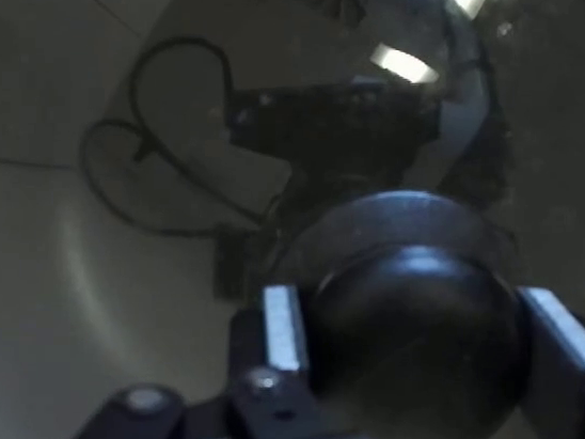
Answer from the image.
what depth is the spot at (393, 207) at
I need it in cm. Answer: 16.7
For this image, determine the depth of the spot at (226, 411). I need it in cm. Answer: 12.3
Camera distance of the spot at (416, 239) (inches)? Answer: 6.2
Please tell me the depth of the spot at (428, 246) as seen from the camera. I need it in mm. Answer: 156
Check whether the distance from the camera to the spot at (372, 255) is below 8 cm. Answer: No.
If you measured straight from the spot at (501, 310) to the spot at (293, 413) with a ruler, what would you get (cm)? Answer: 5.6
